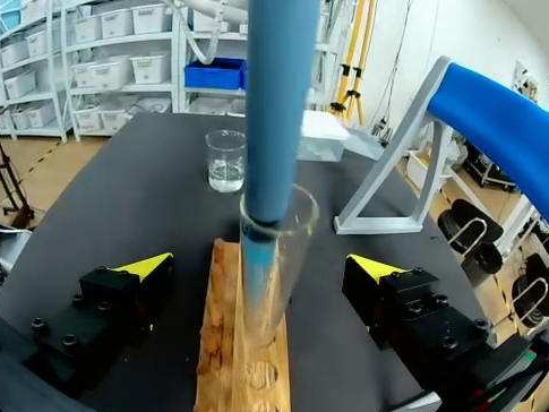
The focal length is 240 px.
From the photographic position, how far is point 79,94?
1.57 m

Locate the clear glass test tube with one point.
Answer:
(293,250)

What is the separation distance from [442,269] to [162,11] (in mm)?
1995

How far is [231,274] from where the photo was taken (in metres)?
0.25

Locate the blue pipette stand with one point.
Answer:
[529,160]

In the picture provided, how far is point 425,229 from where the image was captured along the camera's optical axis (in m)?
0.37

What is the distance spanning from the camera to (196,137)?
0.51 meters

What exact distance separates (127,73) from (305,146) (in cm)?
182.9

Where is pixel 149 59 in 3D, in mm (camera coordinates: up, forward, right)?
(1071, 1358, -933)

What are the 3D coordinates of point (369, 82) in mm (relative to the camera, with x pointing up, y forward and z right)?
(1212, 2037, 984)

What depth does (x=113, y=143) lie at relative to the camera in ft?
1.44

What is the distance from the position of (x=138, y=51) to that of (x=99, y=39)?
45.0 centimetres

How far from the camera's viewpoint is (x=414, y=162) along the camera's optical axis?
1912 mm

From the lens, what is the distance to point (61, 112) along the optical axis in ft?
5.17

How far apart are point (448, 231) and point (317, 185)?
953 millimetres

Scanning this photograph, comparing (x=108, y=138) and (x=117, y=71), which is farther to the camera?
(x=108, y=138)

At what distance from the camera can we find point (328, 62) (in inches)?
71.39

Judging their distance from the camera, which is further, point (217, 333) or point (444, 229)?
point (444, 229)

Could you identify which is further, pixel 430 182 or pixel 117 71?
pixel 117 71
